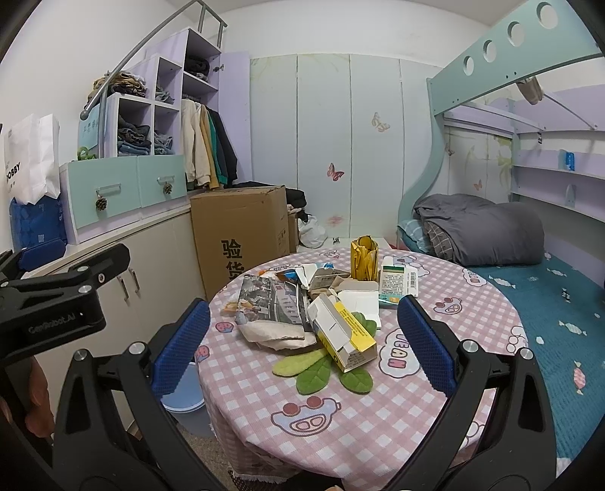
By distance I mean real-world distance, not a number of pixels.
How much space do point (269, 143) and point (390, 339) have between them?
1.63 metres

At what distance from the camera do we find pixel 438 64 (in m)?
1.29

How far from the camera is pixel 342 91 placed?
1480mm

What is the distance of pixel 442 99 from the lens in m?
1.19

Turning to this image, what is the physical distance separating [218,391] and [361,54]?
2.01 meters

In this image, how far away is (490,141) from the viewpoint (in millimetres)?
1373

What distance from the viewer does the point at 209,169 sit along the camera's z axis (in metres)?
1.25

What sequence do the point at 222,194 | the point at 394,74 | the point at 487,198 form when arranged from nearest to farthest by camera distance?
the point at 222,194 < the point at 394,74 < the point at 487,198

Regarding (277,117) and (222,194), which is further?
(277,117)

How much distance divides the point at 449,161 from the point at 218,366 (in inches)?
75.00

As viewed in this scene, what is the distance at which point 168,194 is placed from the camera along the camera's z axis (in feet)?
3.43

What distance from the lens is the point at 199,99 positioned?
1494 mm

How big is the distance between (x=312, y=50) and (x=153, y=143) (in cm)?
136.1

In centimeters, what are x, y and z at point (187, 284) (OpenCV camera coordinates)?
(-60.8, 27.1, 109.0)

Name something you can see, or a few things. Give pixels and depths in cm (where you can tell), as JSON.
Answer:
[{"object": "crumpled printed bag", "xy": [272, 306], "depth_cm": 32.3}, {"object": "white medicine box", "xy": [393, 285], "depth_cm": 38.5}, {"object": "gold wrapper", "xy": [364, 259], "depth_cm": 39.8}, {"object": "grey quilt", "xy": [484, 234], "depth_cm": 97.0}, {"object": "pink checked cloth", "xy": [378, 427]}]

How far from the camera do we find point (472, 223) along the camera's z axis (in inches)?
40.49

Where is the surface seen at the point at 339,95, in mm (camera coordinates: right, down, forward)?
(257, -1010, 1491)

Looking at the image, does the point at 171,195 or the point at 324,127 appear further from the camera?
the point at 324,127
